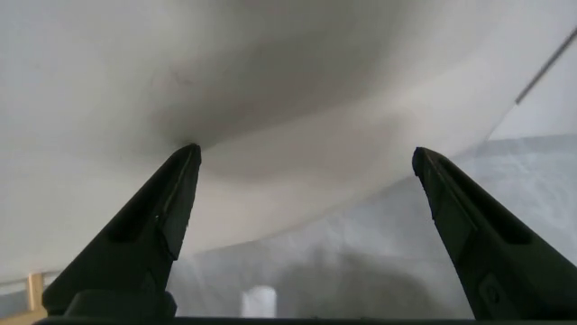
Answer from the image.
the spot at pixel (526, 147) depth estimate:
551 millimeters
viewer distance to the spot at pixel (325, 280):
699 millimeters
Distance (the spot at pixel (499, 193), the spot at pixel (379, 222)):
239 millimeters
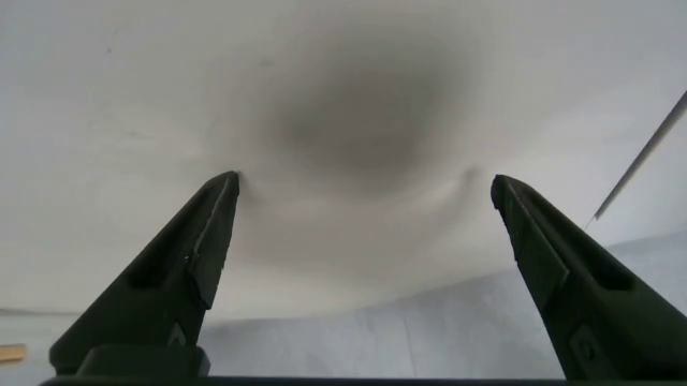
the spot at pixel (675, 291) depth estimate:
501 millimeters
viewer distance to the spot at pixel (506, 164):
168 millimeters
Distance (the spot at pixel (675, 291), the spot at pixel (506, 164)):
544 millimeters
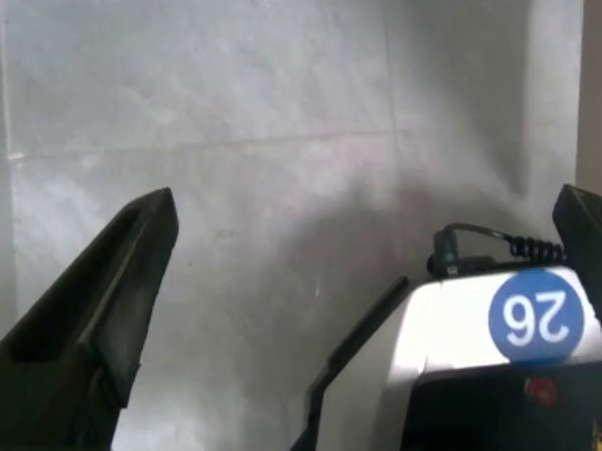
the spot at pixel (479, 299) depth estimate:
476 millimeters
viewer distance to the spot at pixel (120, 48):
744 millimeters
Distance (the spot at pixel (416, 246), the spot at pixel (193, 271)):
321 millimeters
